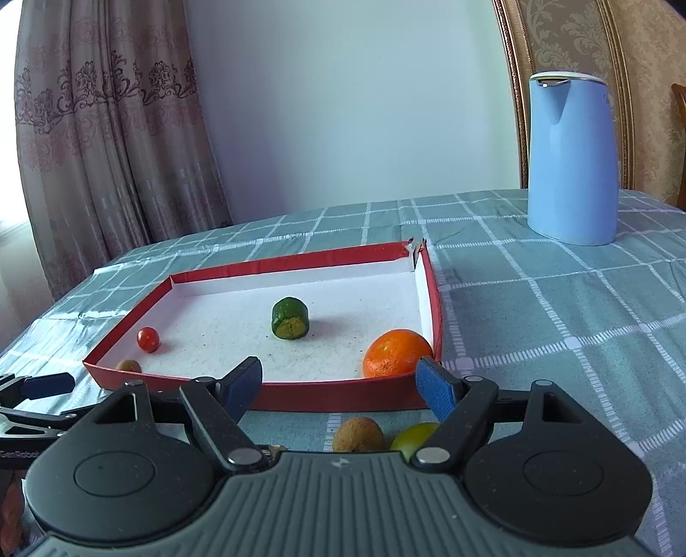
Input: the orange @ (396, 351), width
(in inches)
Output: 1.7 inches
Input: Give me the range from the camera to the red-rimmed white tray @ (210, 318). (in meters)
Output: 0.334 meters
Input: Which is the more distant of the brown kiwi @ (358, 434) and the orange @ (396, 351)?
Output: the orange
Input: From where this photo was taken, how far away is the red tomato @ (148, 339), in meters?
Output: 0.287 meters
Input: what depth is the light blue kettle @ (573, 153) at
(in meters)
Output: 0.301 meters
